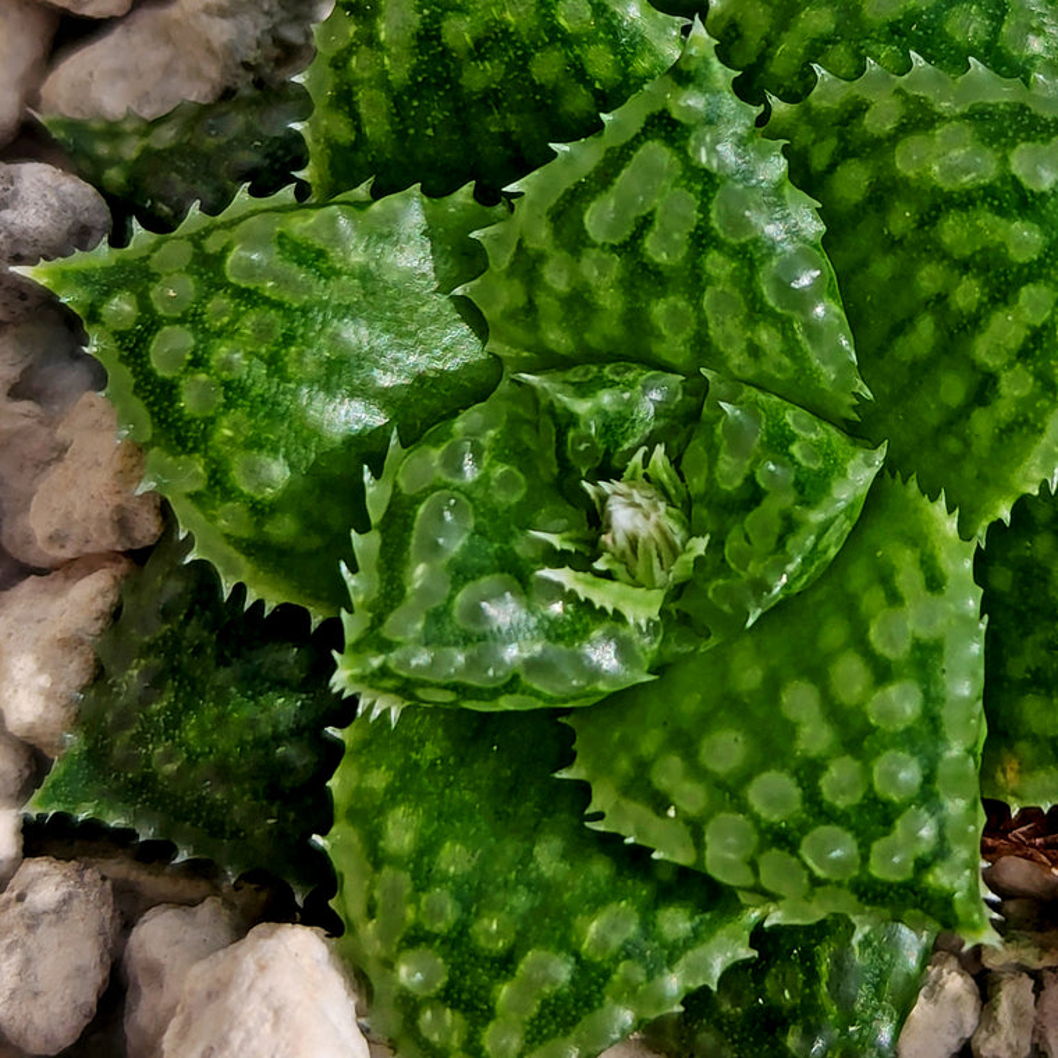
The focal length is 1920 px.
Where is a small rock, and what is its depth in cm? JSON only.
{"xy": [267, 1001], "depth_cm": 11.0}
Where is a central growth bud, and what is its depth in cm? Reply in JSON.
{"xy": [642, 521], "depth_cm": 10.7}
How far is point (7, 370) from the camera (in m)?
0.14
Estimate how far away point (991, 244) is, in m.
0.11
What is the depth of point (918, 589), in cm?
10.7
